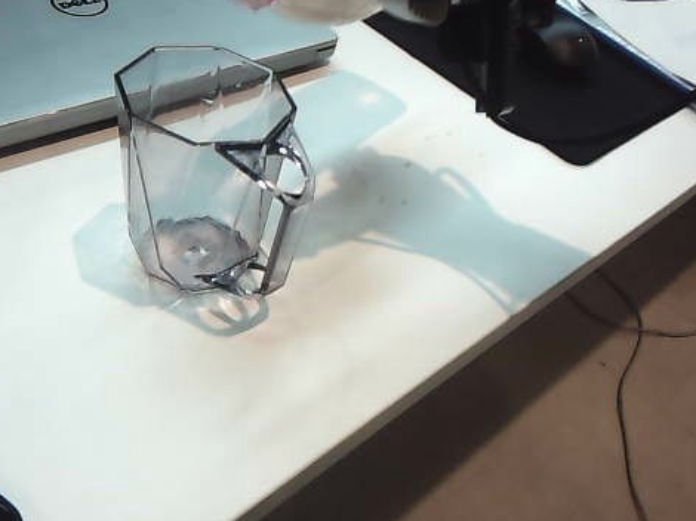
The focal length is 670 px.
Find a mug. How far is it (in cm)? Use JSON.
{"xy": [209, 166], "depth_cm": 28.9}
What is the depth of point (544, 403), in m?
1.32
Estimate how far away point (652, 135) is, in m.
0.56
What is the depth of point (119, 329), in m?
0.34
